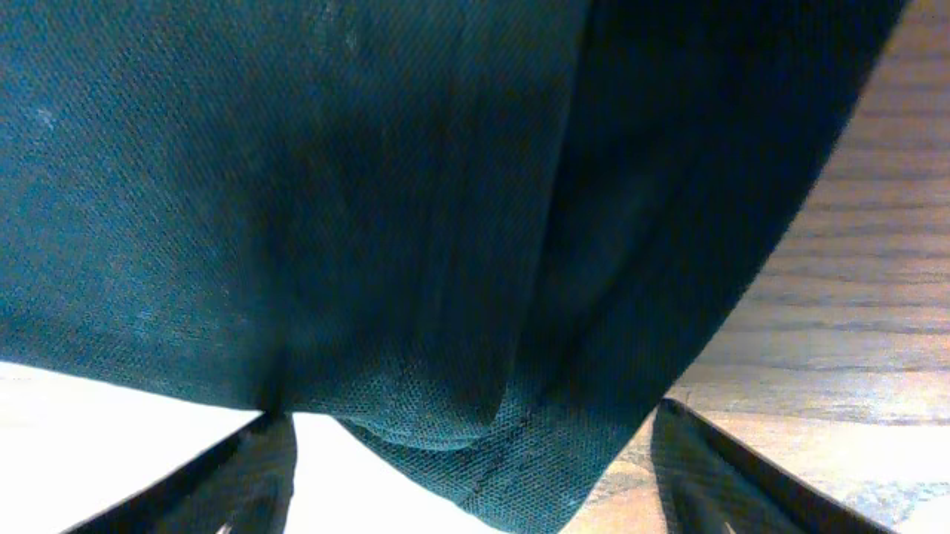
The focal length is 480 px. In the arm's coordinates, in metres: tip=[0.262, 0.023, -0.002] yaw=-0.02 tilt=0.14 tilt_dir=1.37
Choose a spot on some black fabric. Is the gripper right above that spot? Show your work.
Black fabric: pixel (407, 217)
Where the gripper would land: (469, 425)
Error right in the picture ≈ -0.011 m
Error up in the picture ≈ 0.044 m
Picture right, in the arm's axes = (cos(yaw), sin(yaw)) = (cos(-0.02), sin(-0.02)) = (1.000, -0.020)
Picture up, in the arm's axes = (-sin(yaw), cos(yaw)) = (0.020, 1.000)
Move = error right · picture right + error up · picture up = -0.011 · (1.000, -0.020) + 0.044 · (0.020, 1.000) = (-0.010, 0.044) m
Target = tip + move = (0.262, 0.023) + (-0.010, 0.044) = (0.252, 0.067) m
Length of the move = √((-0.010)² + 0.044²) = 0.045 m
Lined up (within 0.02 m)? 0.045 ≥ 0.02, so no
